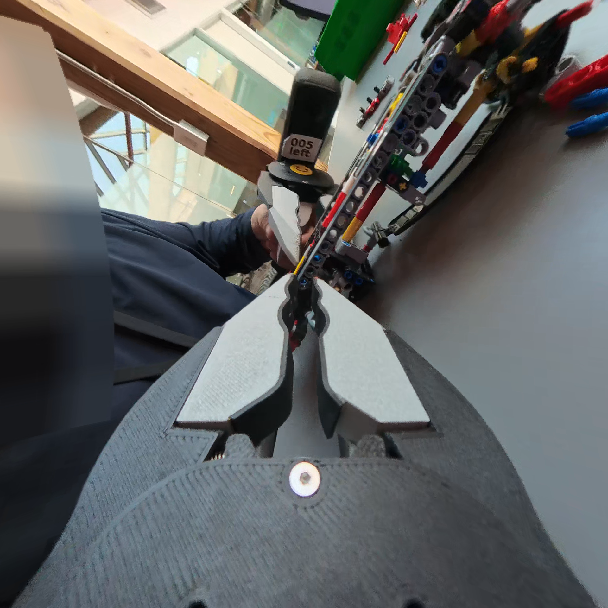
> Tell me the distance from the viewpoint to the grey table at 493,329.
105 mm
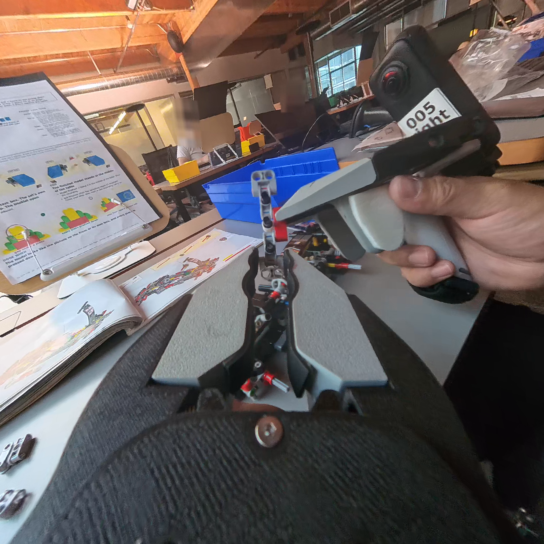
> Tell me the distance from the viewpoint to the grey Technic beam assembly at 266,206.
154 mm
